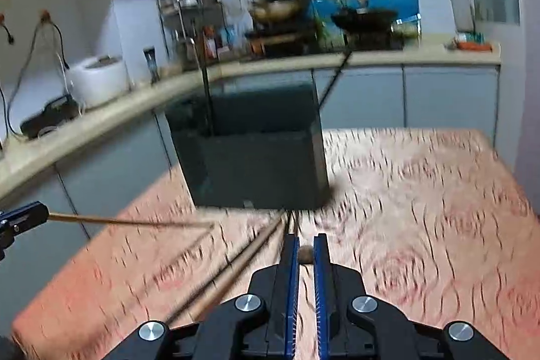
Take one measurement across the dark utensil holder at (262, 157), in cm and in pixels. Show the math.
True size ≈ 16.5 cm
Edge pixels: (241, 92), (253, 208)
Size in pixels = √((253 - 241)² + (208 - 92)²) = 117 px
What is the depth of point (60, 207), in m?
0.64
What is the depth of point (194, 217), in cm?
44.6
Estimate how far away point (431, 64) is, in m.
1.05
